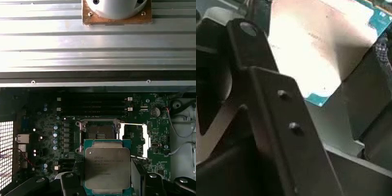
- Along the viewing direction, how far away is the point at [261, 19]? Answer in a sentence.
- The range from the camera to the point at [261, 19] is 12.3 cm.
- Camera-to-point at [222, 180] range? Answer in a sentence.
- In camera coordinates, the point at [222, 180] has a depth of 7.1 cm.
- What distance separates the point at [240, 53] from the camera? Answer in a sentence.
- Relative to the camera, the point at [240, 53] sits at a depth of 9.9 cm.
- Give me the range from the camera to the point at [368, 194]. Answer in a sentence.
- The picture puts the point at [368, 194] at a depth of 8.6 cm.
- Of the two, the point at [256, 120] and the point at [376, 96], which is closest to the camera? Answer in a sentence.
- Between the point at [256, 120] and the point at [376, 96], the lens is nearest to the point at [256, 120].
